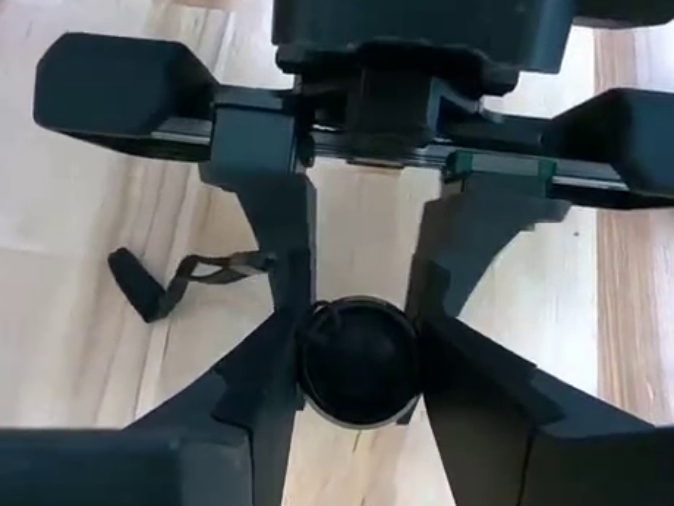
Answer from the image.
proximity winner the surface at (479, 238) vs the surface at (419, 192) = surface at (479, 238)
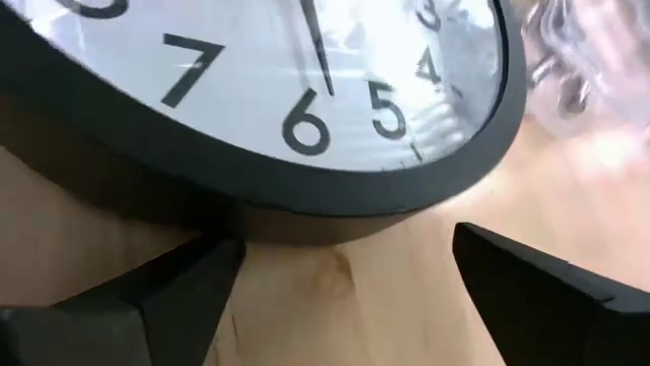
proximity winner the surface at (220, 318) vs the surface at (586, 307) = surface at (586, 307)
